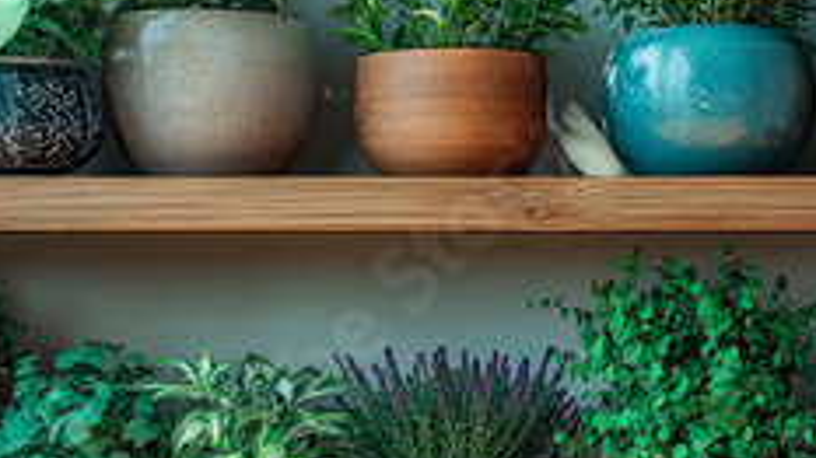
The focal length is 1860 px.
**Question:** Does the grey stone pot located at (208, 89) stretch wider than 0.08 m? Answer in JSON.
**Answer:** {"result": true}

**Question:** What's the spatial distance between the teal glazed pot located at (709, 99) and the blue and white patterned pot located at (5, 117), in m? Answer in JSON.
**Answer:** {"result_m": 0.51}

